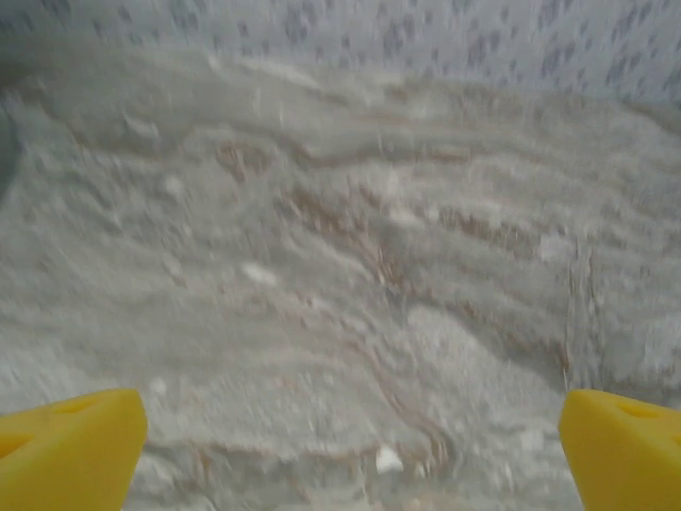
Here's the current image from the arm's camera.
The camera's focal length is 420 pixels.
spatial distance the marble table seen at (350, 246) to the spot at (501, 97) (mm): 317
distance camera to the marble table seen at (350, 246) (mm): 388
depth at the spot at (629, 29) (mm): 524
